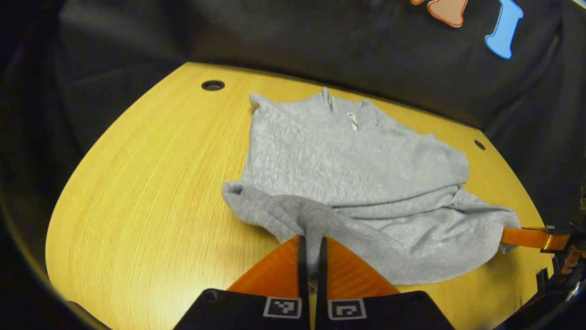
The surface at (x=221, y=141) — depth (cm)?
31.4 cm or so.
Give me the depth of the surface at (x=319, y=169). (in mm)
Close to 268 mm.
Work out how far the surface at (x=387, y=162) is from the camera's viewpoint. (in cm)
Maybe 33.4 cm.
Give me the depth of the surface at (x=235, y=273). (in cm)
Maybe 18.4 cm.
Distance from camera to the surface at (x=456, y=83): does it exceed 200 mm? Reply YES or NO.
YES.
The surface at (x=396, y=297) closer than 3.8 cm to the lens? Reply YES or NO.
NO.
